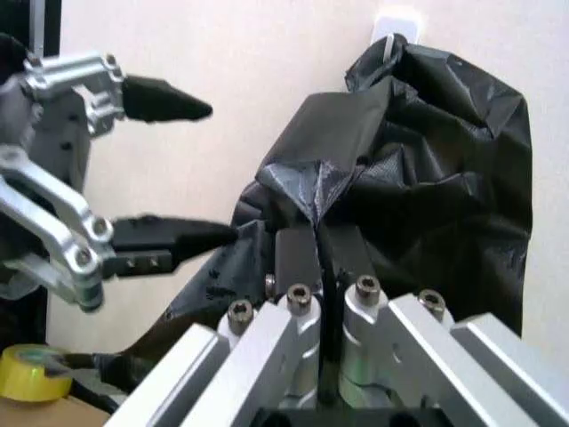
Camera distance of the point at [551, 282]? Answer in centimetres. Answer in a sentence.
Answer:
Seen from the camera, the point at [551, 282] lies at a depth of 27.1 centimetres.
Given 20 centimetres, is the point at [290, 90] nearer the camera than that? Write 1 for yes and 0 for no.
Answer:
0
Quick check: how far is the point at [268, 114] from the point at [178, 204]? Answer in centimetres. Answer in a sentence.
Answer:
The point at [268, 114] and the point at [178, 204] are 18.3 centimetres apart.
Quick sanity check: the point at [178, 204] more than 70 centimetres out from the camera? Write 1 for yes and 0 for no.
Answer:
0
